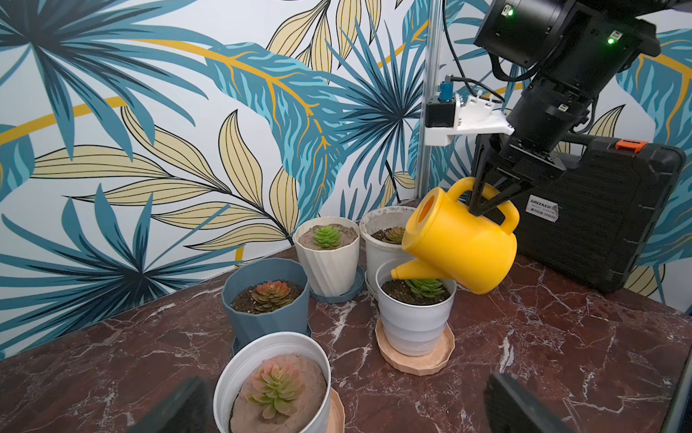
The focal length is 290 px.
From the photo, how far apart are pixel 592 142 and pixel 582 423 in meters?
0.47

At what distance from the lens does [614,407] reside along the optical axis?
1.347 feet

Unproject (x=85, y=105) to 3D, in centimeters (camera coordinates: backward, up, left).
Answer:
(-49.3, 17.5, 44.1)

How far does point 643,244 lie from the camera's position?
0.55 metres

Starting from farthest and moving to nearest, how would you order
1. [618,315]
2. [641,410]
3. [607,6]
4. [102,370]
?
1. [618,315]
2. [102,370]
3. [641,410]
4. [607,6]

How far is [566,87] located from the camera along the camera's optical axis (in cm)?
27.1

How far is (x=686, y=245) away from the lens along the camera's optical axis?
58.3cm

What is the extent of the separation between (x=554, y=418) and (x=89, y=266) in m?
0.74

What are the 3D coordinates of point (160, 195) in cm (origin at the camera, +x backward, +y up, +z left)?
(-59.9, 3.9, 38.3)

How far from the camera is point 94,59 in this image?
48.5cm

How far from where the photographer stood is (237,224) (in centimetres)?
71.9

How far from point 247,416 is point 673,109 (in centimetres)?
86.0

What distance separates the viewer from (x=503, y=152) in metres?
0.29

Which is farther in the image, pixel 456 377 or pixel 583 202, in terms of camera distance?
pixel 583 202

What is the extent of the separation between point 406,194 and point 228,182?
0.64 metres

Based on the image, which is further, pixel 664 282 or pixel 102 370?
pixel 664 282

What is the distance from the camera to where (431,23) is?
2.942ft

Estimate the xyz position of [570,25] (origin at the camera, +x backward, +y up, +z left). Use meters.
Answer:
(-0.257, 0.157, -0.197)

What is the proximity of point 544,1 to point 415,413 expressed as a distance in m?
0.47

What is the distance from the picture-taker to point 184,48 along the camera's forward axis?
553 millimetres

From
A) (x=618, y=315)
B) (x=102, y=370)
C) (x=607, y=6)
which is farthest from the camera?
(x=618, y=315)

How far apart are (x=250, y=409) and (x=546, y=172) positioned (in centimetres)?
39.6

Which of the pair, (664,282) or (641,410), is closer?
(641,410)
